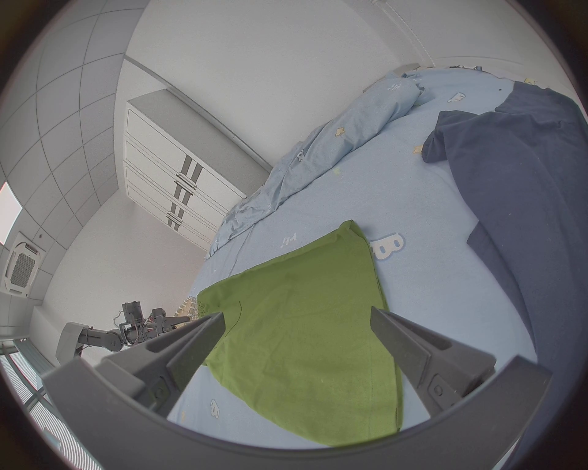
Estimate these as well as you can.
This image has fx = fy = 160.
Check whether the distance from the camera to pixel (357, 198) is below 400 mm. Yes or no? Yes.
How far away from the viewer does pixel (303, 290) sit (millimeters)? 237
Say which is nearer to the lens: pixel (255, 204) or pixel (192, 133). pixel (255, 204)
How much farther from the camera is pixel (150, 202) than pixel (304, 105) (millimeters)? 586
